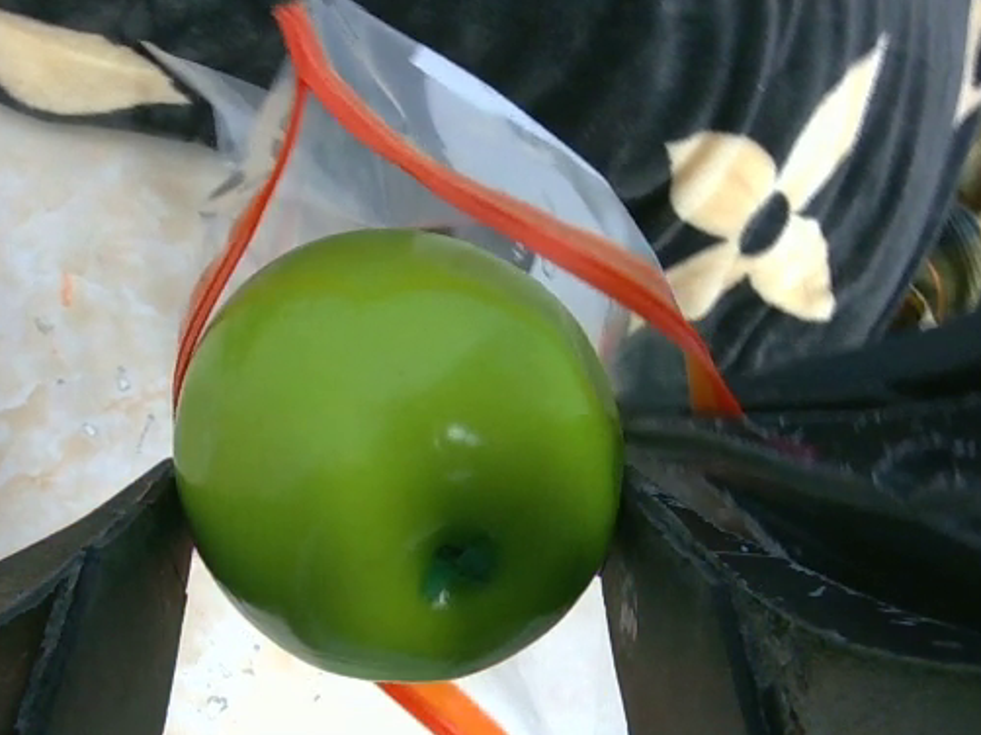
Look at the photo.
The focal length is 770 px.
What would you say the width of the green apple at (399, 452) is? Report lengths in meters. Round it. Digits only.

0.07

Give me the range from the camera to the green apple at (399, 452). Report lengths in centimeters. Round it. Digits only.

10

